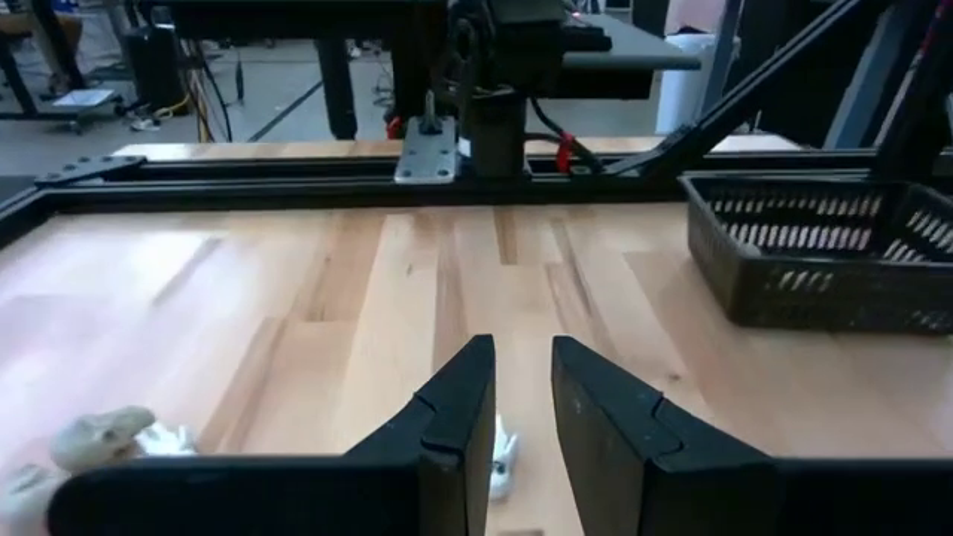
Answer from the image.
Query: Fingertips to the black tray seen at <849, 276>: how far?
(a) 22.4 centimetres (b) 10.9 centimetres (c) 45.9 centimetres (d) 5.3 centimetres
Result: a
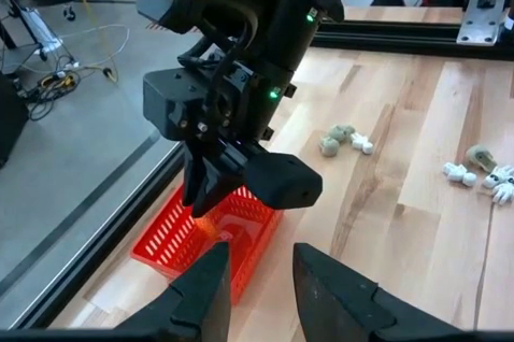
Query: Fingertips to the small white skeleton seen at <456, 172>: how far?
(a) 36.0 centimetres (b) 21.2 centimetres
Result: a
